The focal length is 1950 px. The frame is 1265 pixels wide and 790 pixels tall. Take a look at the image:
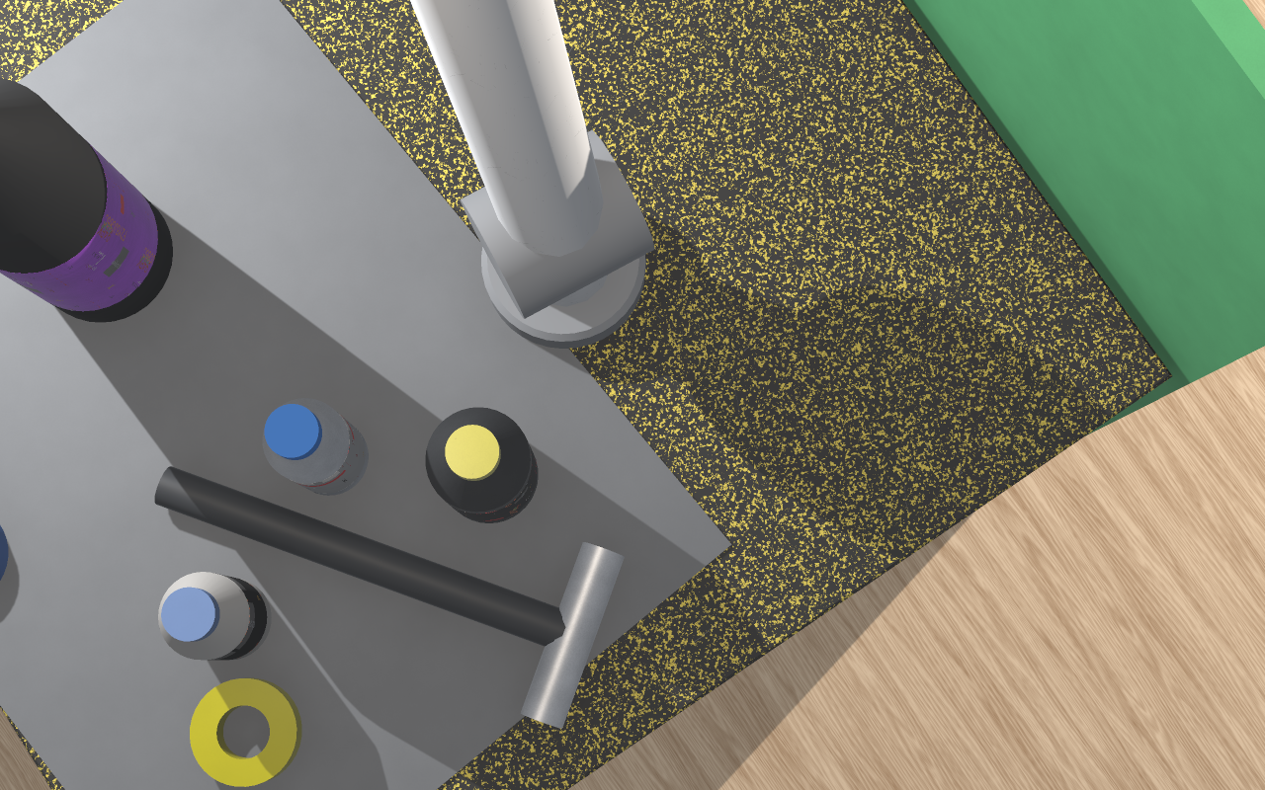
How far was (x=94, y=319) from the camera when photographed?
121.1 centimetres

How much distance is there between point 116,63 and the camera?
4.084 feet

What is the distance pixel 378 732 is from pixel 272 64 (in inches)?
16.83

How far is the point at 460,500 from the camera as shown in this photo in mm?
1107

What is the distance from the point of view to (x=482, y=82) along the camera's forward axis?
859mm

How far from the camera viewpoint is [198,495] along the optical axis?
1.181 meters

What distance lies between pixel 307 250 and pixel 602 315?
196mm

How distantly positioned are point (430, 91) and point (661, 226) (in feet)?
0.564

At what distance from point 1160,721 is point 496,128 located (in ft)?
3.859

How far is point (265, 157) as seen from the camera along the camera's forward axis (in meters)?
1.236

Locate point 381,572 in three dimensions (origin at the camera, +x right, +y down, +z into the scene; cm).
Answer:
(-15.1, 10.7, 117.6)

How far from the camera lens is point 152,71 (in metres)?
1.244

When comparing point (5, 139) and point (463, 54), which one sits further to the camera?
point (5, 139)

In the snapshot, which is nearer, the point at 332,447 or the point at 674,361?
the point at 332,447

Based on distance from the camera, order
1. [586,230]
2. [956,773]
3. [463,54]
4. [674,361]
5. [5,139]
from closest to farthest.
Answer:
1. [463,54]
2. [5,139]
3. [586,230]
4. [674,361]
5. [956,773]

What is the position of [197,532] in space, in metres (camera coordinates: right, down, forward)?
(-0.269, 0.085, 1.204)

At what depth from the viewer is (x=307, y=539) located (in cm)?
117.8

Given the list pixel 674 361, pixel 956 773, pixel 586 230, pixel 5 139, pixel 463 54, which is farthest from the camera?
pixel 956 773

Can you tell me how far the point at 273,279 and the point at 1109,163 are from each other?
20.28 inches

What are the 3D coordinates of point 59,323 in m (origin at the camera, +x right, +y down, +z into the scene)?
(-0.359, -0.045, 1.222)

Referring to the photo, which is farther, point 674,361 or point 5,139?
point 674,361

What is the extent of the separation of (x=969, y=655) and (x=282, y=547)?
2.853 ft

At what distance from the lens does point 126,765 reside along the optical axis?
1.184 m
